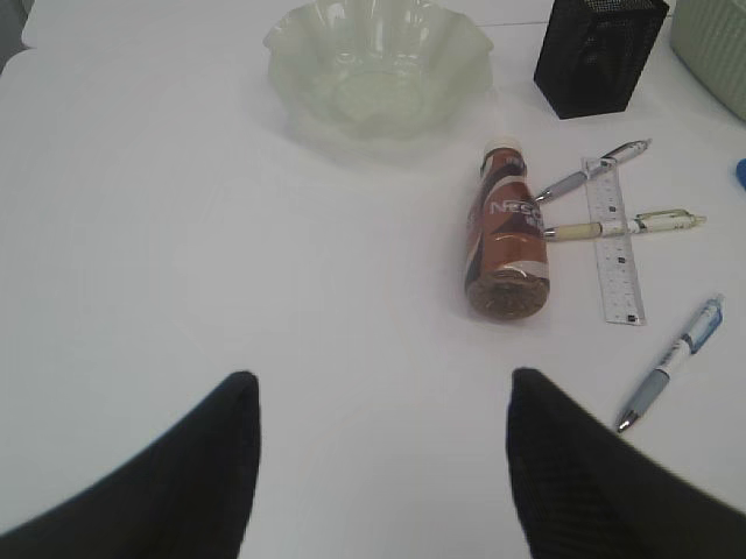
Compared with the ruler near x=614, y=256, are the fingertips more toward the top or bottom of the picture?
bottom
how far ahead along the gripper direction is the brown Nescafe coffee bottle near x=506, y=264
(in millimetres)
approximately 248 mm
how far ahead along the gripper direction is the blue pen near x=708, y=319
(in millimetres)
approximately 269 mm
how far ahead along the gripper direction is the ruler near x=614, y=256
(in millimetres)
approximately 321 mm
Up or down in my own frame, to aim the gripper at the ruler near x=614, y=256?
down
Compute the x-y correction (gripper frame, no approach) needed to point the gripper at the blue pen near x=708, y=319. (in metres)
0.23 m right; 0.11 m down
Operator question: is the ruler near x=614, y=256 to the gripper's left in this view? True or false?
false
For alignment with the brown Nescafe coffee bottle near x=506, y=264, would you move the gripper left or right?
right
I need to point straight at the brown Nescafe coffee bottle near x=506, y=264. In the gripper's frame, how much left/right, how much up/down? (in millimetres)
82 mm right; 64 mm down
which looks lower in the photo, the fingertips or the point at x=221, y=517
the point at x=221, y=517
